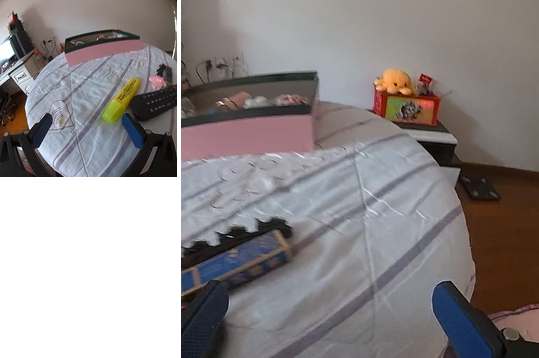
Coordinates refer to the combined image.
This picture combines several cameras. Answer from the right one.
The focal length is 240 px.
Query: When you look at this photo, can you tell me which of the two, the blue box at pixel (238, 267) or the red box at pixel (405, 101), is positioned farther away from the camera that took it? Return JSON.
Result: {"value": "red box"}
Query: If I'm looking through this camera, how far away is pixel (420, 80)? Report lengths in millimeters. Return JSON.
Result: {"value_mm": 1317}
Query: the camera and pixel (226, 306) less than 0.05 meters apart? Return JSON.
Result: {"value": false}
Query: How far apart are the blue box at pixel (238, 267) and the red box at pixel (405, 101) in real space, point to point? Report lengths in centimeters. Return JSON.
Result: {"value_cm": 118.9}
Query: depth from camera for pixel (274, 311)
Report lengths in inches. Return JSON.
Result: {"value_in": 4.6}
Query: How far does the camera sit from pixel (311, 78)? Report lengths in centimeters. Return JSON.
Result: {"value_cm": 44.8}
